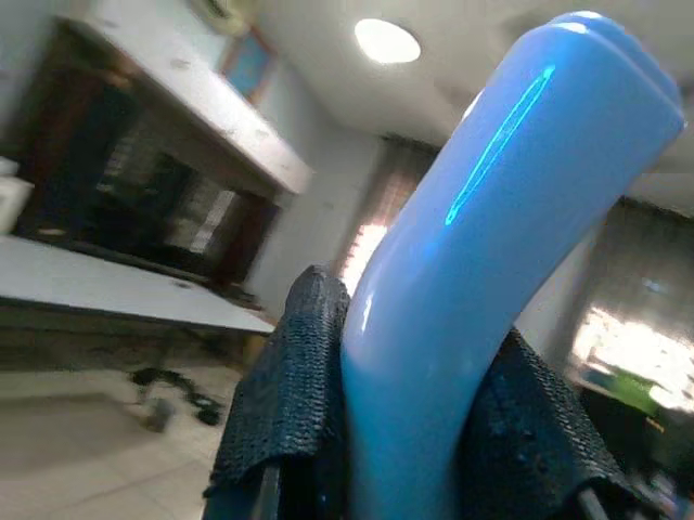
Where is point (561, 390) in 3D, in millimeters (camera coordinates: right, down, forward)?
(30, 19, 61)

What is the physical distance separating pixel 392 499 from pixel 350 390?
16 millimetres

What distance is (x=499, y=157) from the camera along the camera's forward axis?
6.4 cm

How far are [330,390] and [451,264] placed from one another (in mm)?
24

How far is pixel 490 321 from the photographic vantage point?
6.3 centimetres

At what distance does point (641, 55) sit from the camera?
66 millimetres

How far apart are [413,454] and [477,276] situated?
2.7 centimetres

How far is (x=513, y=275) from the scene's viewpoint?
64 mm

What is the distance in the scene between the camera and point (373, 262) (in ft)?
0.236

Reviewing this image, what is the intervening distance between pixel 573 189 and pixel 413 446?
44 millimetres

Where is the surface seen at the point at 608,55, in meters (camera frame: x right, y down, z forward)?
(0.038, -0.029, 0.063)

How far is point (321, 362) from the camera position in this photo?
0.064 m

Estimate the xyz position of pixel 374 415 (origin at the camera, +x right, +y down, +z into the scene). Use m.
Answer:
(0.004, 0.023, 0.063)

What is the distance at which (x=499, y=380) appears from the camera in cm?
6.2

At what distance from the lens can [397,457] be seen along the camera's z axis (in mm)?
62

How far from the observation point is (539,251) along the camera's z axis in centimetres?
6.5

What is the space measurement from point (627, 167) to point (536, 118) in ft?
0.054
